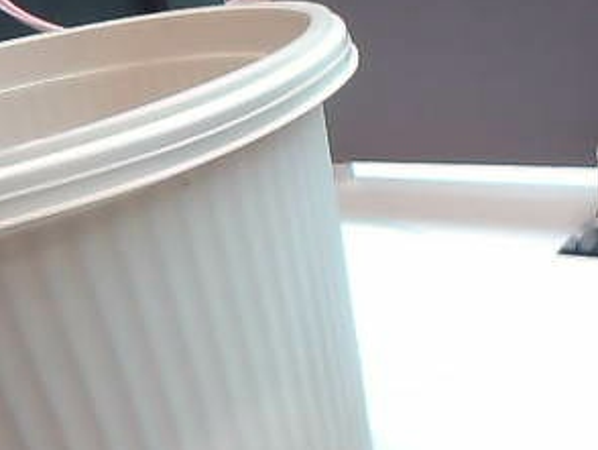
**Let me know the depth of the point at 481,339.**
About 62.0 cm.

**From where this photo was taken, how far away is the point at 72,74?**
The depth is 42.4 cm.

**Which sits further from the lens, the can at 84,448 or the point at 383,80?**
I'd go with the point at 383,80.

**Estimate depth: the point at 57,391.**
Looks like 24.5 cm.

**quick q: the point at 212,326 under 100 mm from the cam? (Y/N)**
N.

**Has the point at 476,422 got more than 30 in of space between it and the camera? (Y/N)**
N.

